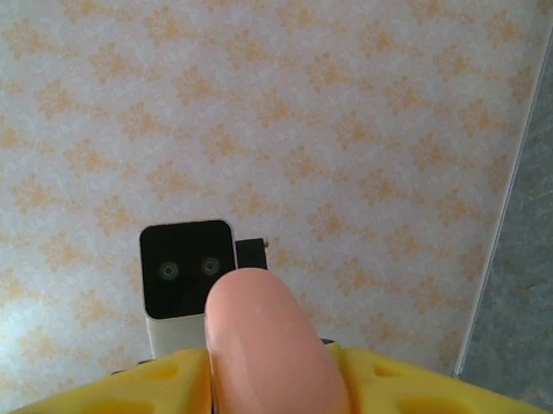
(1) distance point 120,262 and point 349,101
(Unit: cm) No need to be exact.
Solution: 42 cm
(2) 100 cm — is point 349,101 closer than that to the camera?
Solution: Yes
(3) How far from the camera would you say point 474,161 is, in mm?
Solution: 701 mm
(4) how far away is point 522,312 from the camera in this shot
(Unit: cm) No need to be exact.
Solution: 53 cm
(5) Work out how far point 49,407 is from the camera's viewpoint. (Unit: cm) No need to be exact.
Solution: 7 cm
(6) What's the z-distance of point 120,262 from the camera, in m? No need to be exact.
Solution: 0.67 m
